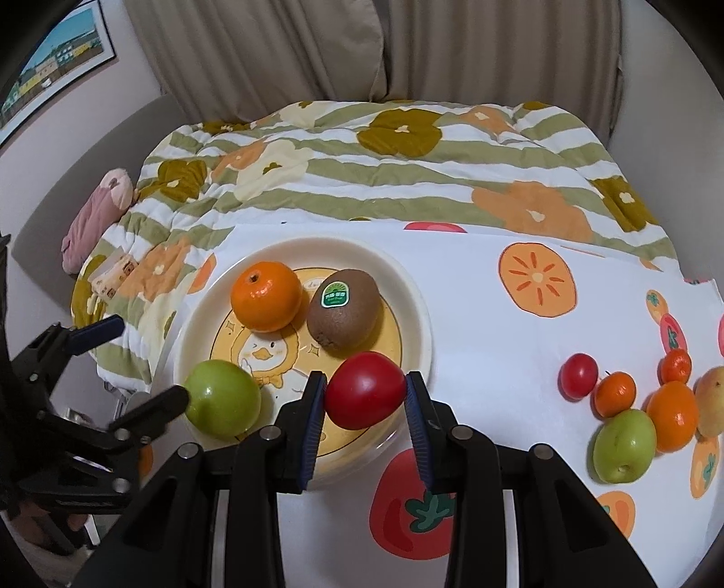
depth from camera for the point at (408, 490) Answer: Depth: 0.15 metres.
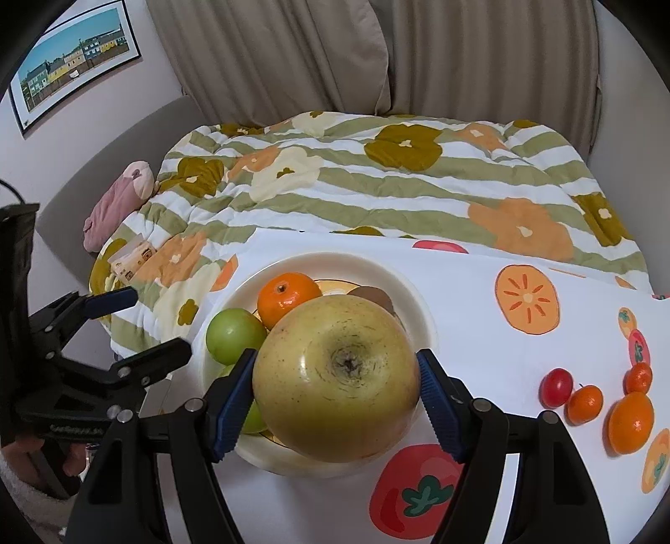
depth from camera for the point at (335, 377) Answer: Depth: 0.08 metres.
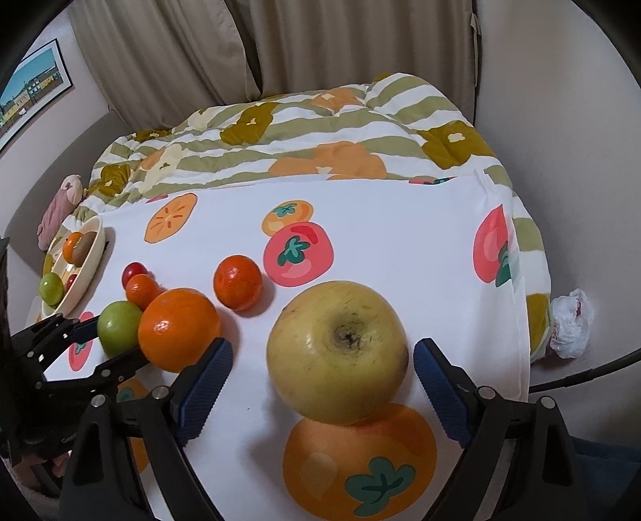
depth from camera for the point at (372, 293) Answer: Depth: 0.11 metres.
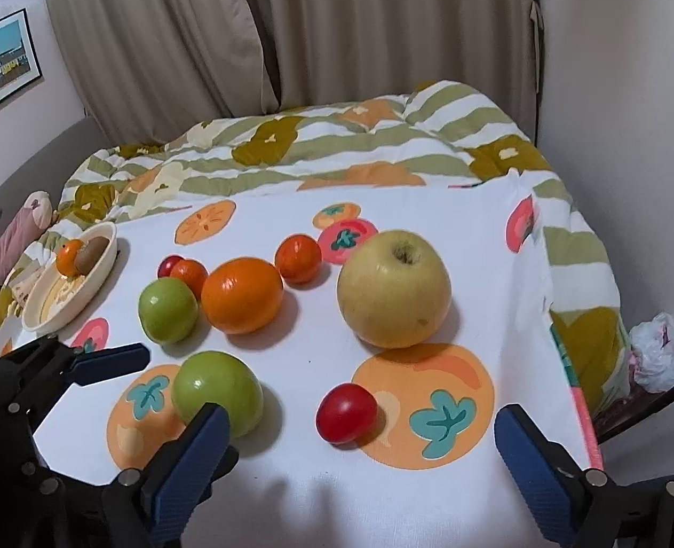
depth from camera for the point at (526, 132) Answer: Depth: 1.09 metres.
